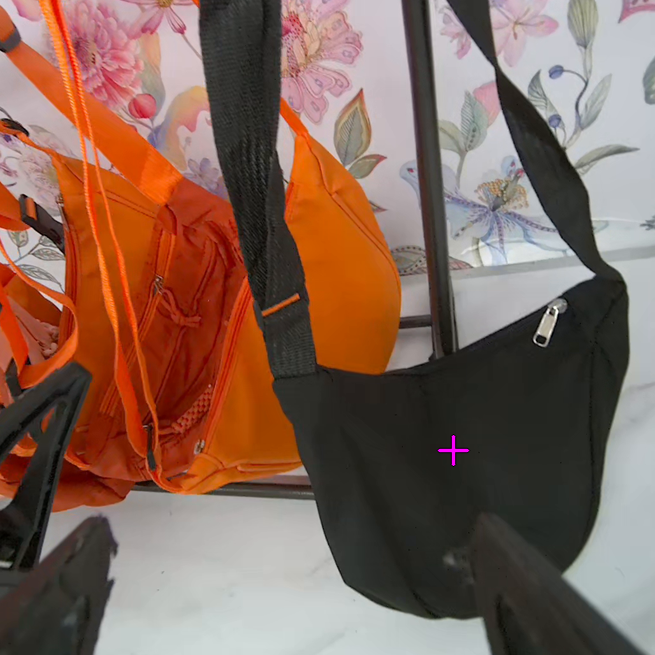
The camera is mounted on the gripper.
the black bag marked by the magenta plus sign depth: 12.4 in
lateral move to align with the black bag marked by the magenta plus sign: 4.7 in to the right
